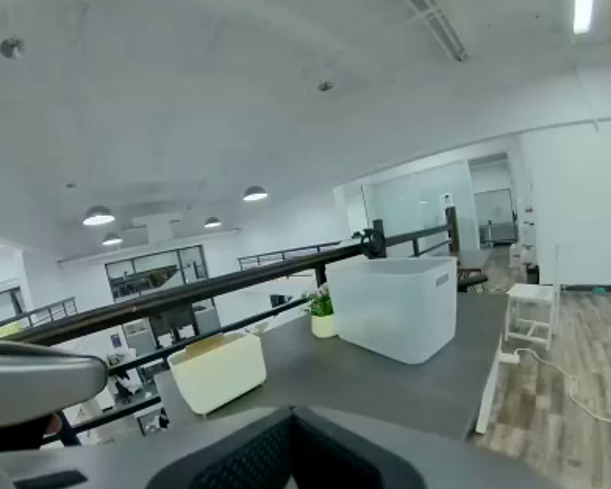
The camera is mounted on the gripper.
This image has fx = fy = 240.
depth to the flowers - 0.81 m
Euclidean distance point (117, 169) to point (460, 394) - 5.27 m
